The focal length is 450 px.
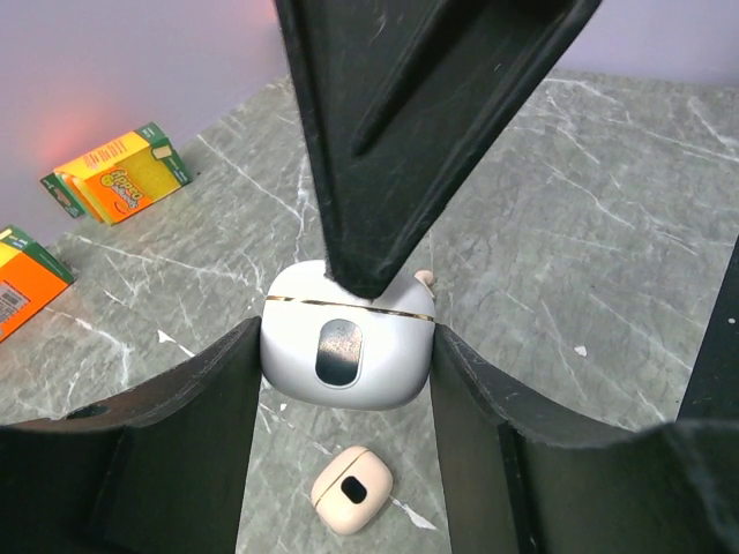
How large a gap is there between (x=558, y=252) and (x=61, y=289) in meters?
0.550

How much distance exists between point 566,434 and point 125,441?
0.062 m

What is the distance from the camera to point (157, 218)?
586mm

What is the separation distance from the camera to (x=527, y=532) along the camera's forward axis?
0.214 feet

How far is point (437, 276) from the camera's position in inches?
17.02

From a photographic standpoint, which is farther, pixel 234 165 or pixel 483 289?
pixel 234 165

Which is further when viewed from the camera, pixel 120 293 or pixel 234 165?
pixel 234 165

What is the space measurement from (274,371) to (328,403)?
0.019m

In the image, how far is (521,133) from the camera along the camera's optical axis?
1.810 feet

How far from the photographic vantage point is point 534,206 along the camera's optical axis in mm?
468

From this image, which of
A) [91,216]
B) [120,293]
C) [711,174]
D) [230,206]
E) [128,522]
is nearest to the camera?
[128,522]

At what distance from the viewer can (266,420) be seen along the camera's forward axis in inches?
14.56

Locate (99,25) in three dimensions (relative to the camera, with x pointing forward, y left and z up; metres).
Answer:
(0.561, 0.336, 0.319)

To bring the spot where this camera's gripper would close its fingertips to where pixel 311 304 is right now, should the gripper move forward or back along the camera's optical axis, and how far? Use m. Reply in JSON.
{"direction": "back", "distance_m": 0.019}

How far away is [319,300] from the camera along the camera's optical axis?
5.15 inches

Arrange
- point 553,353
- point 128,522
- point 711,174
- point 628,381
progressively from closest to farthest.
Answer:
point 128,522, point 628,381, point 553,353, point 711,174

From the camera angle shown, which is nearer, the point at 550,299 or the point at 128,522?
the point at 128,522

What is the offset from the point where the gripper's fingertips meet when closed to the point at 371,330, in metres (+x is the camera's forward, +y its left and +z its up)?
(-0.022, -0.007, 0.003)

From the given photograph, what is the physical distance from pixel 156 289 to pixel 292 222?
169 millimetres

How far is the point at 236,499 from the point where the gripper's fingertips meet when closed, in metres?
0.059

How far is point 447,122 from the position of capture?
0.317 feet

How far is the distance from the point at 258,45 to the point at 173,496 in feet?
2.659

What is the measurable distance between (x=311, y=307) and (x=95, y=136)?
0.625m

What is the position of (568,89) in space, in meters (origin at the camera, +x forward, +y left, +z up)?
(0.595, -0.266, 0.253)

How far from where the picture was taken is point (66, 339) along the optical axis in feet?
1.562

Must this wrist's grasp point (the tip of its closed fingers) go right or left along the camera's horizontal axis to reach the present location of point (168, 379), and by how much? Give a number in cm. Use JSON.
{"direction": "left", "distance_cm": 3.6}

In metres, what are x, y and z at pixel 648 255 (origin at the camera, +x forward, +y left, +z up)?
(0.400, -0.250, 0.022)
